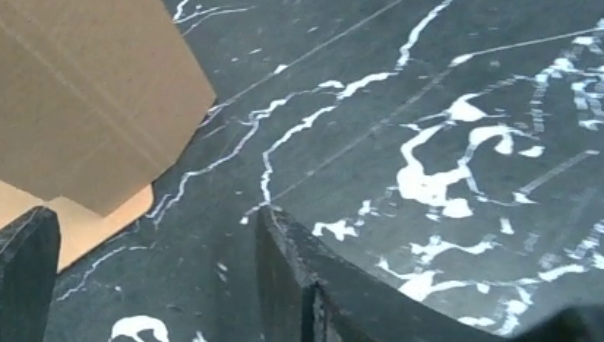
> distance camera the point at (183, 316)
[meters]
Approximately 0.216 m.
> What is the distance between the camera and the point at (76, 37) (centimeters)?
I'd say 14.5 cm.
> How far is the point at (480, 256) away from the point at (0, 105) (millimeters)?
About 151 mm apart.
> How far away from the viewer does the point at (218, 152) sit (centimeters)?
23.2 cm.
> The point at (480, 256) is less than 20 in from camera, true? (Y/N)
Y
